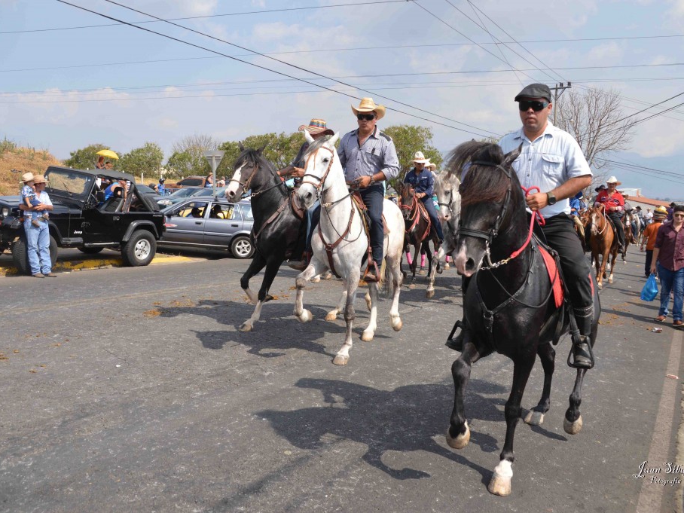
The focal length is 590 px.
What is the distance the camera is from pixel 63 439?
449 cm

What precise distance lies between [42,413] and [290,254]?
4035 millimetres

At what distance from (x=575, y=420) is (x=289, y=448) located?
2.56m

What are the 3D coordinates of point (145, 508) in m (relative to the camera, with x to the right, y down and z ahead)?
(-1.19, 1.52, 3.57)

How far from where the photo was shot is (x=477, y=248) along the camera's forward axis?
3.68 metres

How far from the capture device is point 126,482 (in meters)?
3.87

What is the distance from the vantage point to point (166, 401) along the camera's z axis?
5.39 m

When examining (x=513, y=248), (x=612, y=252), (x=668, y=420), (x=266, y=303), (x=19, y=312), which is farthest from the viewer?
(x=612, y=252)

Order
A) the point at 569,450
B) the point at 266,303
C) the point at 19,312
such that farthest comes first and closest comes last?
1. the point at 266,303
2. the point at 19,312
3. the point at 569,450

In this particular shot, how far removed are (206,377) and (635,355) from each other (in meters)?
6.33

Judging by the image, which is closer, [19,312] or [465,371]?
[465,371]

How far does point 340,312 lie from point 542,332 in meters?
5.19

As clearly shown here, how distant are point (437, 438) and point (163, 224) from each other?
12.6 metres

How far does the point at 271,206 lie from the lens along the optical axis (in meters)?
8.31

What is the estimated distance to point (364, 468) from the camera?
4288 millimetres

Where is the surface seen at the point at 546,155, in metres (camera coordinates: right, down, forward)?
(1.63, -0.80, 4.67)

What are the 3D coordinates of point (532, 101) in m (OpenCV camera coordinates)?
(1.49, -1.21, 4.58)

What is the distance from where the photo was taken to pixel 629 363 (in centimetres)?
814

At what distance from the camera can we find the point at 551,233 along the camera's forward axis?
15.9ft

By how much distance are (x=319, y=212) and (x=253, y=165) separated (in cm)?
131

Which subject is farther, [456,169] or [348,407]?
[348,407]

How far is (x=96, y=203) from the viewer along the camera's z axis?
14.4 m

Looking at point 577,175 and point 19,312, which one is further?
point 19,312
